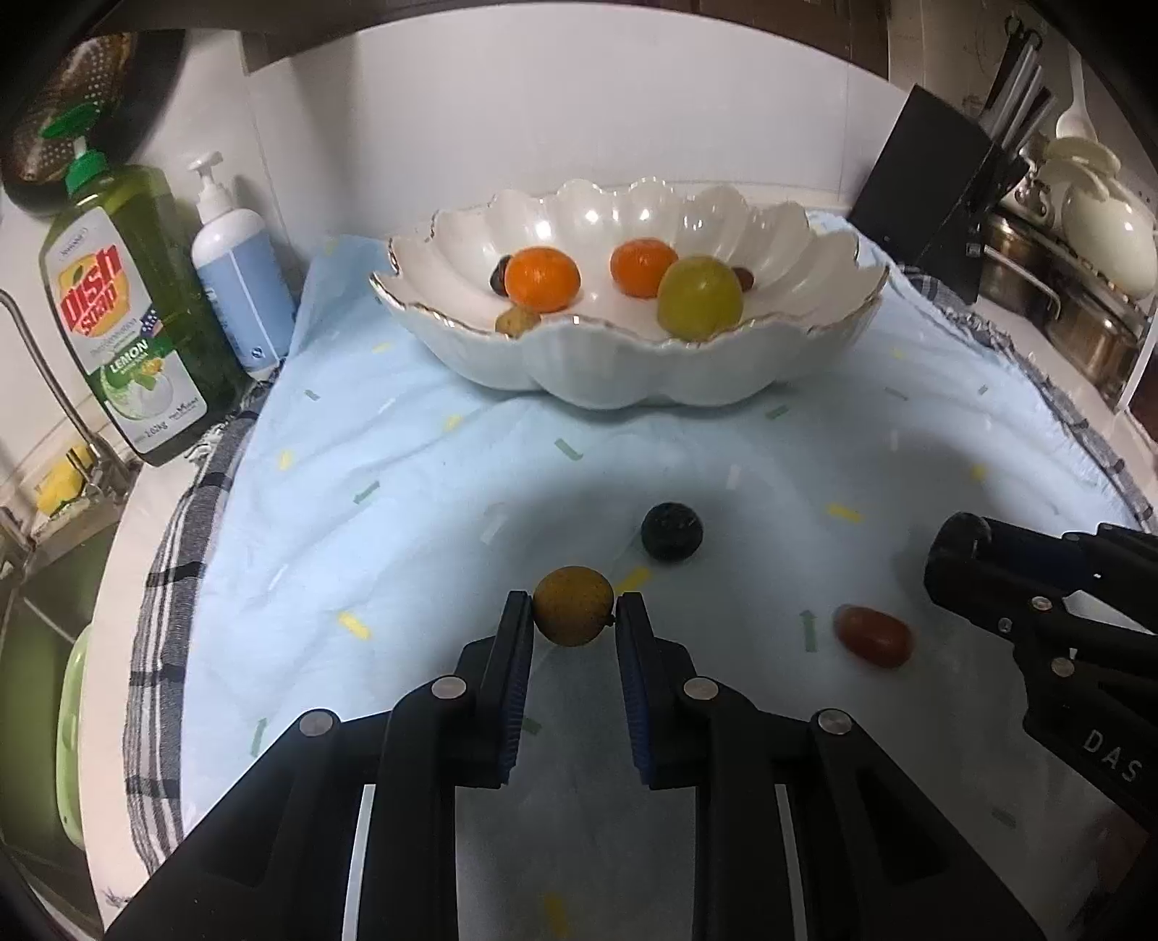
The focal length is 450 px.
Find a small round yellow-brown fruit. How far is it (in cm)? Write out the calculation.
Location: (574, 605)
Edge pixels: (573, 566), (573, 646)
Apparent size = 646 - 566 = 80 px
True size ~ 2.2 cm
Distance from the camera = focal length * true size / apparent size = 450 * 2.2 / 80 = 12.4 cm
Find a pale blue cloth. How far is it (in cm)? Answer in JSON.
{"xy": [406, 507], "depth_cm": 17.5}
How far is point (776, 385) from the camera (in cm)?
21.3
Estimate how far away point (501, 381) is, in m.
0.19
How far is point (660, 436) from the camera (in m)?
0.19
